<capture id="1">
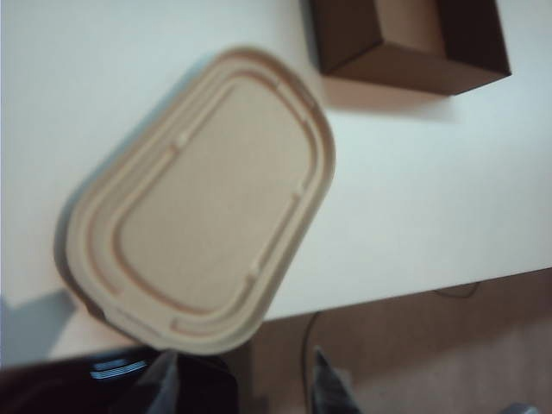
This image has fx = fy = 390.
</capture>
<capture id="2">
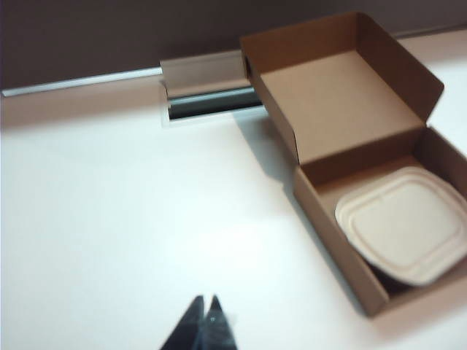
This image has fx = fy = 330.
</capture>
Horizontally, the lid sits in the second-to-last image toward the left.
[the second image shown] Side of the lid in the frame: right.
